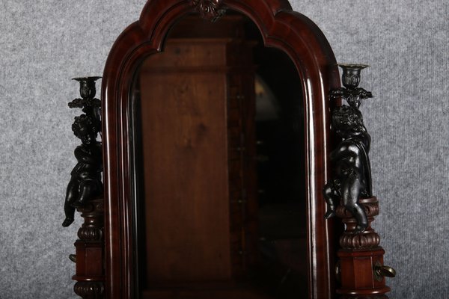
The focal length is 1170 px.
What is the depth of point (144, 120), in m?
2.322
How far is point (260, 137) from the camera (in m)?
2.200
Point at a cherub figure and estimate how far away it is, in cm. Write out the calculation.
Location: (349, 167)
Opposite edges: (349, 107), (354, 232)
Size in pixels = sqrt((354 - 349)**2 + (232 - 107)**2) = 125 px
Physical size ~ 22.5 cm
Depth = focal length * physical size / size in pixels = 1170 * 22.5 / 125 = 210.6 cm
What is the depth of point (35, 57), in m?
2.963
